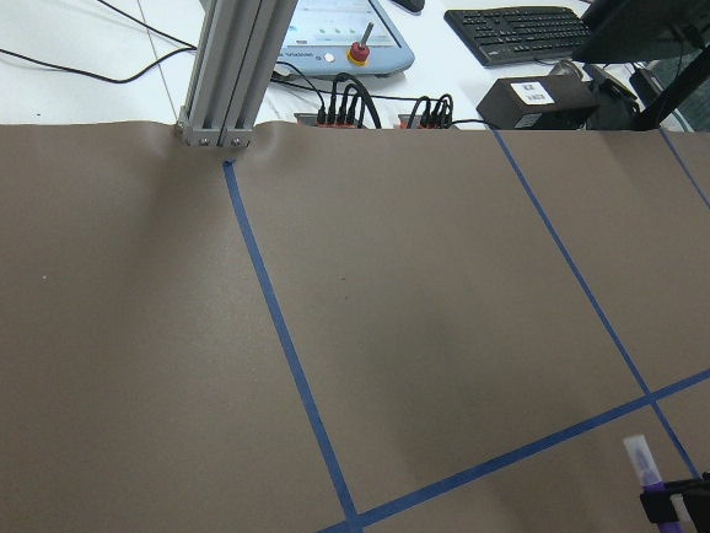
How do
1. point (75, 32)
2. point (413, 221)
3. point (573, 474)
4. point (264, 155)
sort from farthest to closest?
point (75, 32), point (413, 221), point (264, 155), point (573, 474)

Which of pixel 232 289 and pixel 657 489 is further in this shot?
pixel 232 289

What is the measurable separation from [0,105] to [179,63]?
0.228 metres

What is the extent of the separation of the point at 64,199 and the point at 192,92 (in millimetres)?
145

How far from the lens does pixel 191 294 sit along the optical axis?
482 mm

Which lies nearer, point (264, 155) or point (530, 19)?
point (264, 155)

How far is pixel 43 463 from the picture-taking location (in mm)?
376

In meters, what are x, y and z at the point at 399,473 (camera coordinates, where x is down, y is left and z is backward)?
(0.172, -0.037, -0.470)

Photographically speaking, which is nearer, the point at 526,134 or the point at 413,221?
the point at 413,221

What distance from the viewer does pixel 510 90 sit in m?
0.951

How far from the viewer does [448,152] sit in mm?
726

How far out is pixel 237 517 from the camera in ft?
1.327

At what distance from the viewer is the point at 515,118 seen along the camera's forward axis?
3.111ft

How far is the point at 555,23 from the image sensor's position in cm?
127.9

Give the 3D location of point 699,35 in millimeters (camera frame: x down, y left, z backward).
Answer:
(-432, -642, -1055)

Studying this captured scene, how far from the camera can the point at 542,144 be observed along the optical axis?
826 mm

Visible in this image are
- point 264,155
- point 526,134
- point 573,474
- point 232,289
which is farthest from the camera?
point 526,134

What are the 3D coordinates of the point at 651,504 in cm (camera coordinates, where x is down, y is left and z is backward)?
(17.0, -21.1, -39.8)

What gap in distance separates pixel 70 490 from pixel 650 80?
1.344 m

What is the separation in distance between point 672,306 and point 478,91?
1.662 ft

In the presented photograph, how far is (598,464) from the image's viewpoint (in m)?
0.558

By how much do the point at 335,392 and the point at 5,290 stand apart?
0.872 ft

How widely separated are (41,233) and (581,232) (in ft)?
2.047
